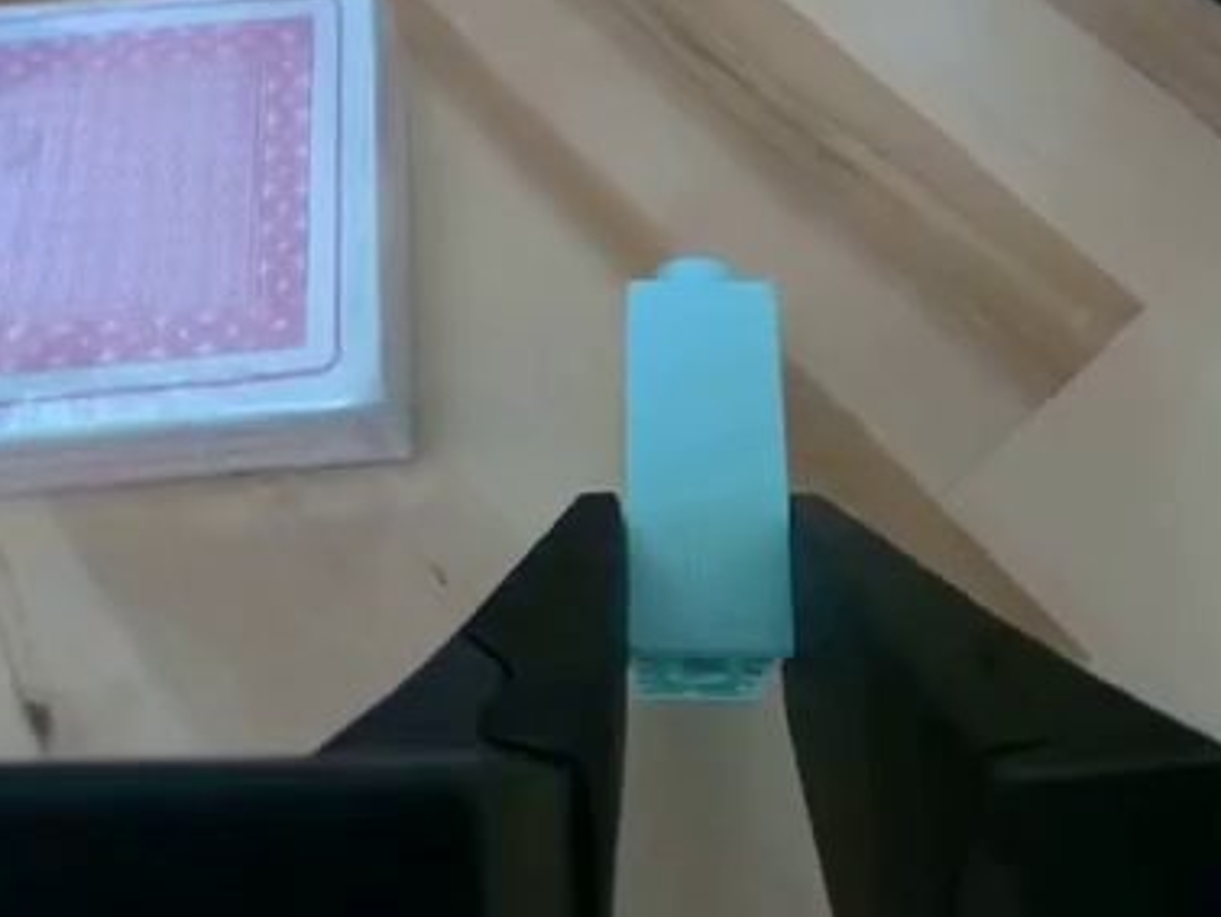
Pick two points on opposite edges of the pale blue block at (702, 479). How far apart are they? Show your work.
Physical size ~ 1.5 cm
Edges: (625, 482), (787, 477)
Size in pixels = sqrt((787 - 625)**2 + (482 - 477)**2) = 162 px
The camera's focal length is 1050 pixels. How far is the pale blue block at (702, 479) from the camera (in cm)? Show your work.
Distance = focal length * physical size / size in pixels = 1050 * 1.5 / 162 = 9.7 cm
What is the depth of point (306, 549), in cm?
13.1
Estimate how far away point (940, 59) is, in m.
0.164
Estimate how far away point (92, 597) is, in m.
0.128
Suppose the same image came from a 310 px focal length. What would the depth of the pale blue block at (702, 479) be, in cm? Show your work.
Distance = focal length * physical size / size in pixels = 310 * 1.5 / 162 = 2.9 cm
